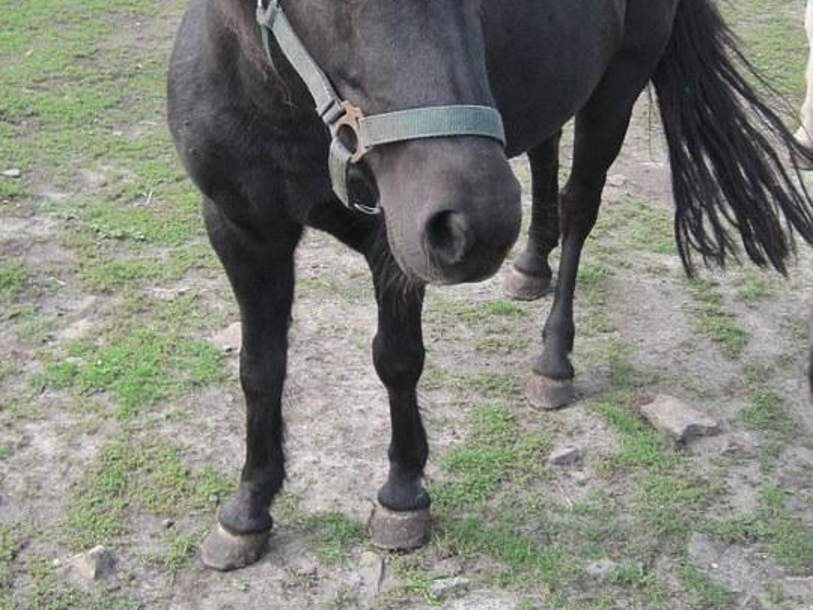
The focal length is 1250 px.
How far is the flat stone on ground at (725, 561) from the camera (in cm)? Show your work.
Edges: (686, 550), (765, 579)
Physical span ~ 19.8 cm
Apparent span = sqrt((765 - 686)**2 + (579 - 550)**2) = 84 px
Depth = focal length * physical span / apparent span = 1250 * 19.8 / 84 = 294.6 cm
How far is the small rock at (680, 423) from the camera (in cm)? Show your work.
Edges: (651, 400), (713, 436)
Physical span ~ 19.8 cm
Apparent span = sqrt((713 - 651)**2 + (436 - 400)**2) = 72 px
Depth = focal length * physical span / apparent span = 1250 * 19.8 / 72 = 343.8 cm
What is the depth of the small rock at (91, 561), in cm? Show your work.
Edges: (66, 564), (117, 563)
Physical span ~ 11.6 cm
Apparent span = sqrt((117 - 66)**2 + (564 - 563)**2) = 51 px
Depth = focal length * physical span / apparent span = 1250 * 11.6 / 51 = 284.3 cm
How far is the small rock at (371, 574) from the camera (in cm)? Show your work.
Edges: (373, 551), (369, 599)
Physical span ~ 11.0 cm
Apparent span = sqrt((373 - 369)**2 + (599 - 551)**2) = 48 px
Depth = focal length * physical span / apparent span = 1250 * 11.0 / 48 = 286.5 cm
